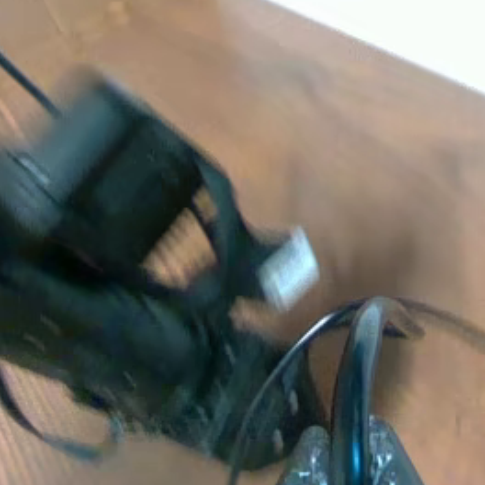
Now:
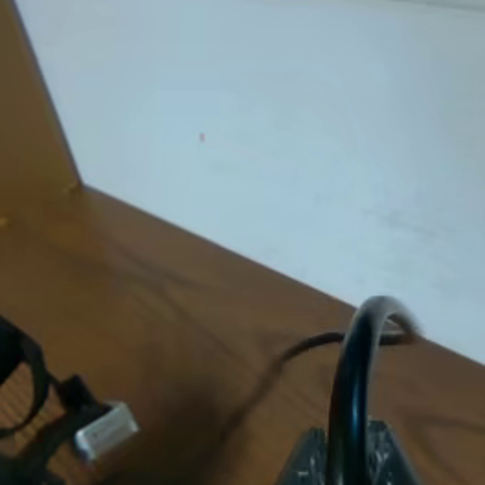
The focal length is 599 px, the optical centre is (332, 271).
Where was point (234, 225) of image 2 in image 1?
out of view
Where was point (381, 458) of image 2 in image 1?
on the gripper
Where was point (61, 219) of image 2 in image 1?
[185, 4]
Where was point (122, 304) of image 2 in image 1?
[263, 103]
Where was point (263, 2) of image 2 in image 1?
out of view
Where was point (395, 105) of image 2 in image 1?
out of view
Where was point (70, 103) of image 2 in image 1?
out of view
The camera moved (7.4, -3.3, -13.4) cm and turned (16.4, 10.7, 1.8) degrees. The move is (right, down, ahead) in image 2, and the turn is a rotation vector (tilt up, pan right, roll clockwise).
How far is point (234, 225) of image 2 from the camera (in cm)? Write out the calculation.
In image 1: out of view, so can't triangulate
Depth ≈ 78.2 cm
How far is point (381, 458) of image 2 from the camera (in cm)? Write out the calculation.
In image 1: it moves with the camera, so can't triangulate
Depth ≈ 8.3 cm
